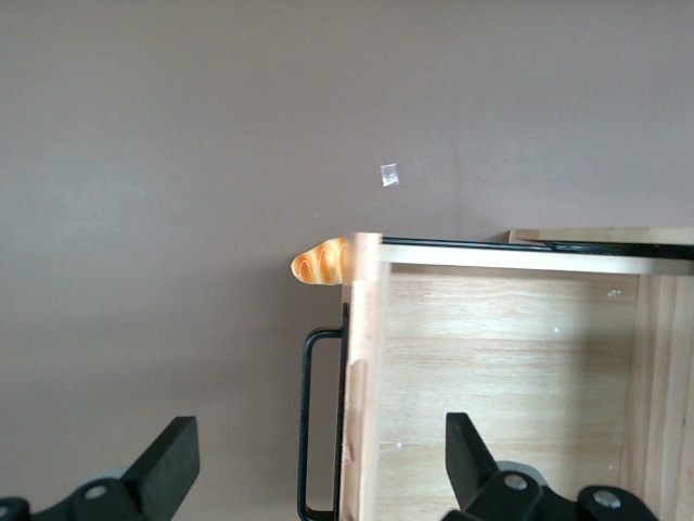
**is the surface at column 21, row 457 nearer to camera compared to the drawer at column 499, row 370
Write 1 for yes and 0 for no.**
0

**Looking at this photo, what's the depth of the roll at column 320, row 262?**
About 557 millimetres.

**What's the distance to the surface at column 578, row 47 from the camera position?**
About 594 millimetres.

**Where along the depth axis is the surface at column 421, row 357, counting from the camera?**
About 395 millimetres.

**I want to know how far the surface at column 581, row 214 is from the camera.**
About 616 millimetres.

